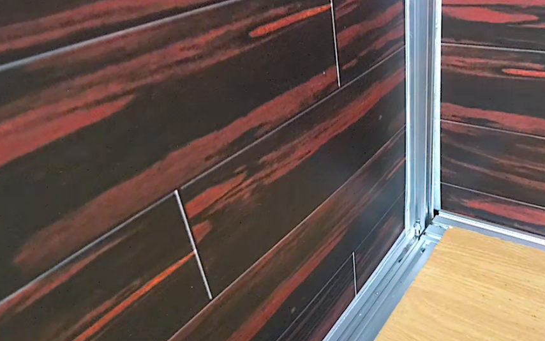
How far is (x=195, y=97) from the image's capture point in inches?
13.42

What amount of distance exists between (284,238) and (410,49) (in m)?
0.305

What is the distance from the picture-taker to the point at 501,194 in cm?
61.1

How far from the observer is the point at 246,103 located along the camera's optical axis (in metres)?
0.379

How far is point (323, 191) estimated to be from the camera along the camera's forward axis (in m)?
0.491

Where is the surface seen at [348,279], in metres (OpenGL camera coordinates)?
(0.110, -0.144, -0.582)

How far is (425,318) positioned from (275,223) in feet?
0.771

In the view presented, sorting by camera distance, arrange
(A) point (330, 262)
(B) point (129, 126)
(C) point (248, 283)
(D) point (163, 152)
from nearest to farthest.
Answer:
(B) point (129, 126) → (D) point (163, 152) → (C) point (248, 283) → (A) point (330, 262)

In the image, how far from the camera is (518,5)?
1.619ft

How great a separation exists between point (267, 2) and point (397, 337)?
0.375 m

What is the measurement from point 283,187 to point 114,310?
0.185 meters

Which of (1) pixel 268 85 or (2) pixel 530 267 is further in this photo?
(2) pixel 530 267

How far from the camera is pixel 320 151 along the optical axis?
0.470 meters

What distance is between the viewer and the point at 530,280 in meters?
0.520

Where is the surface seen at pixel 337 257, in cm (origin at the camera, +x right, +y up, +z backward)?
(8.8, -10.7, -54.7)

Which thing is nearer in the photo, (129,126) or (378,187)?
(129,126)

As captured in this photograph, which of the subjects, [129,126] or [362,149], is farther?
[362,149]

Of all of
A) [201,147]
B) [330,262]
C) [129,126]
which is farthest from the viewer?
[330,262]

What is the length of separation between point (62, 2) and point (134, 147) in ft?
0.287

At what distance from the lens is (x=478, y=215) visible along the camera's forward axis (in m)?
0.653

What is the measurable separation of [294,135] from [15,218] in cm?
24.1

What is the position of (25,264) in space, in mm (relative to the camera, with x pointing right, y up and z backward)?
(-140, -53, -276)

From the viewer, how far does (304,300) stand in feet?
1.665
